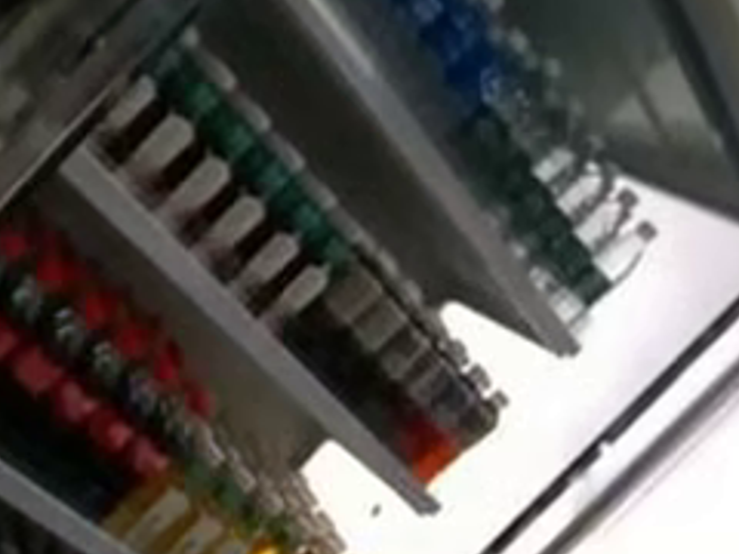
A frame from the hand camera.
Query: Give me the depth of the point at x=435, y=367. (Unit: m)
Result: 1.58 m
Query: The point at x=290, y=432 vs the point at x=72, y=312: is the first one farther from the camera? Write 1 for yes and 0 for no.
Result: 1
Query: Give the depth of the point at x=404, y=284 relative to the camera. (Unit: m)
Result: 1.50 m
